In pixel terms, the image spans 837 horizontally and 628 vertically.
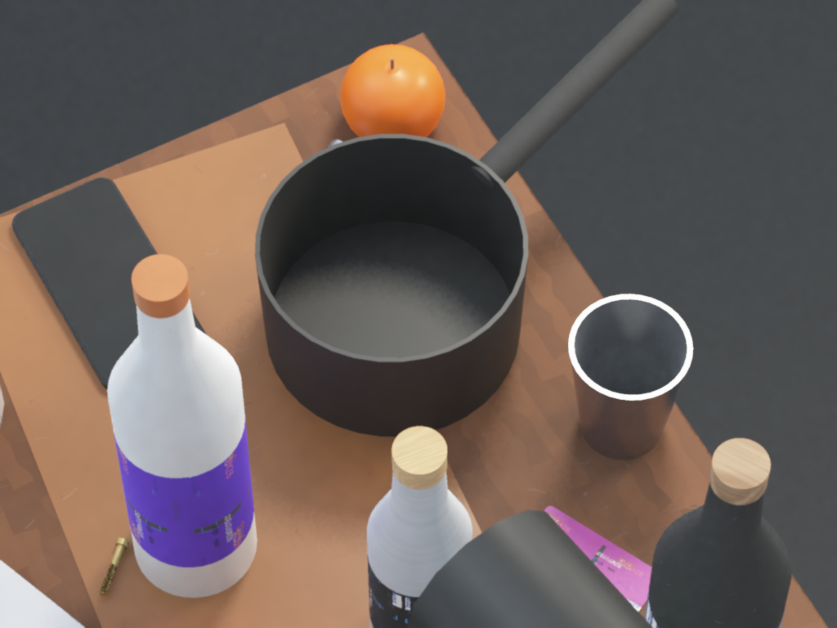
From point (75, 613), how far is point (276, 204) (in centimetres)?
28.5

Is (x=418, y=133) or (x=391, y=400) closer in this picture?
(x=391, y=400)

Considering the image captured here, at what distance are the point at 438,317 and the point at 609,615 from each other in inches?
24.27

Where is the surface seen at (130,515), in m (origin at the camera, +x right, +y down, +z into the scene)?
(-0.172, 0.120, 1.783)

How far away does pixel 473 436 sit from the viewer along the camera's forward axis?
74.35 inches

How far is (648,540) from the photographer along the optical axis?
1.849m

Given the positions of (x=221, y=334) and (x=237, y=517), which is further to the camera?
(x=221, y=334)

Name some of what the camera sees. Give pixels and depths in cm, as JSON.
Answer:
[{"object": "bottle", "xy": [722, 553], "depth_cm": 158.0}]

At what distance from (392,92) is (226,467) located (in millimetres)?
349

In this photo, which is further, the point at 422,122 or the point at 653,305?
the point at 422,122

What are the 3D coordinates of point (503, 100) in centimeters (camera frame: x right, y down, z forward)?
(9.0, -22.5, 315.8)

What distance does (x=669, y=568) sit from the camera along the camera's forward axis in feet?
5.290

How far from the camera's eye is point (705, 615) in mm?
1606

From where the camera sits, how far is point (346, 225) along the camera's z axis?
196.4cm

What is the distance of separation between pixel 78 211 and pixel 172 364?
1.172 ft

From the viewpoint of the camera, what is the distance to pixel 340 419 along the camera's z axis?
1.883 metres

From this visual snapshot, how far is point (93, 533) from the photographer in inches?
72.88

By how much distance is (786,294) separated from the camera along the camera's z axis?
302.7 cm
